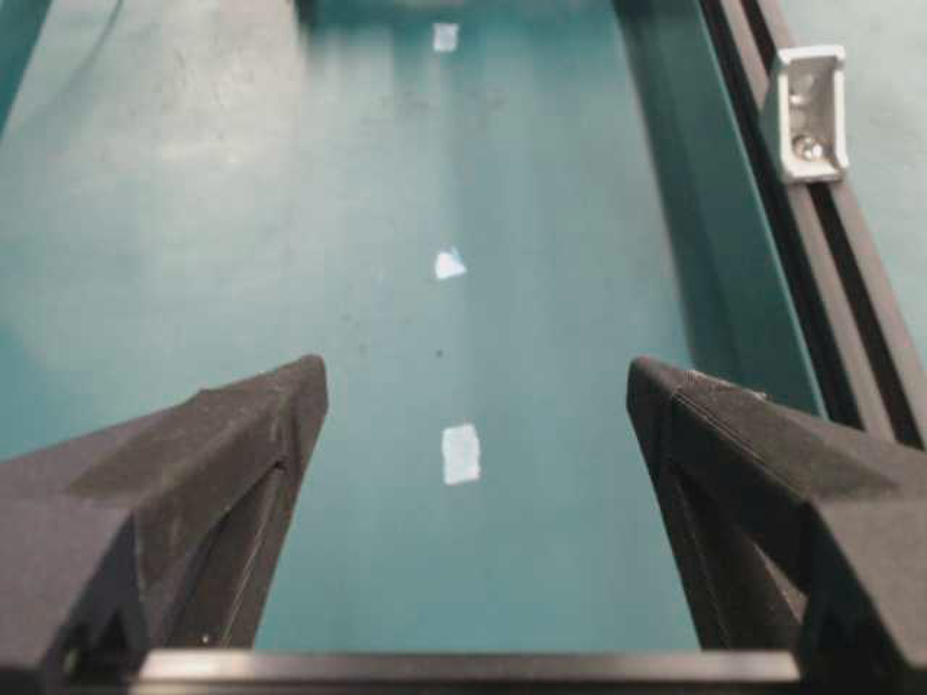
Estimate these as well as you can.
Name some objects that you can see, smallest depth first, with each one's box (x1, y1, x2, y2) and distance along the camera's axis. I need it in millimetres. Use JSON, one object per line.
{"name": "white tape piece", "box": [442, 423, 481, 485], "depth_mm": 265}
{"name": "silver metal bracket", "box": [760, 46, 849, 184], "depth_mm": 276}
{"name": "white tape piece", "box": [435, 248, 466, 281], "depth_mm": 306}
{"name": "white tape piece", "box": [433, 23, 459, 54], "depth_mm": 377}

